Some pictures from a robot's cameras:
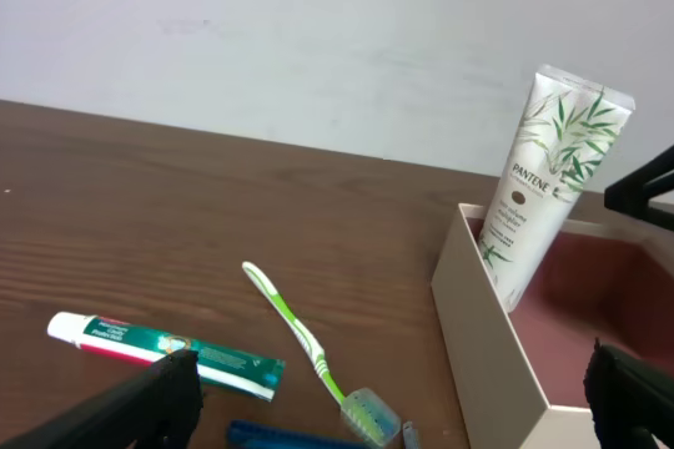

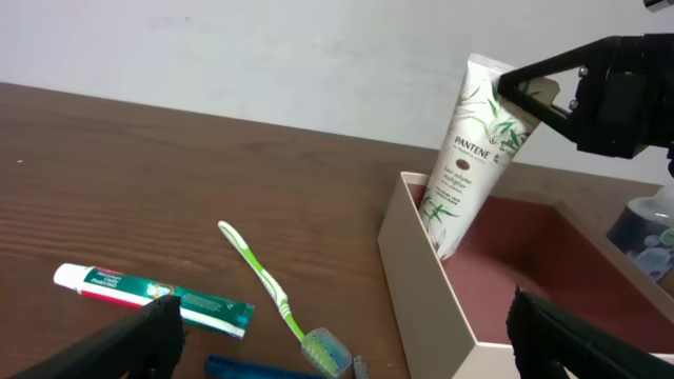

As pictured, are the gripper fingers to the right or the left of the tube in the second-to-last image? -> Right
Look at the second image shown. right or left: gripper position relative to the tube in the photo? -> Right
